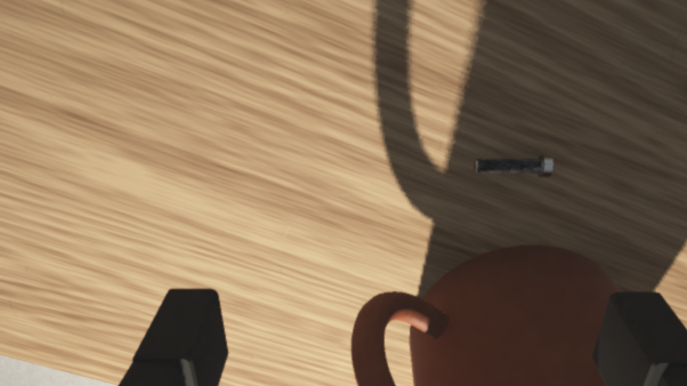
Input: gripper has to go right for the bolt? Write 1 for yes and 0 for no.
Output: 1
Input: How far sideways must you move the gripper to be aligned with the surface at <430, 385>, in millimetres?
Output: right 11 mm
Input: The bolt — how far ahead of the fingertips along the approach axis, in millimetres?
Output: 76 mm
Input: Are the gripper and the surface at <622, 14> aligned to within 40 mm? Write 1 for yes and 0 for no.
Output: 0
Input: From this vantage point, how far off is the surface at <622, 14>, in millimetres?
Output: 164 mm
Input: Approach-axis distance from fingertips to the surface at <430, 385>, please. [millimetres]
Output: 37 mm
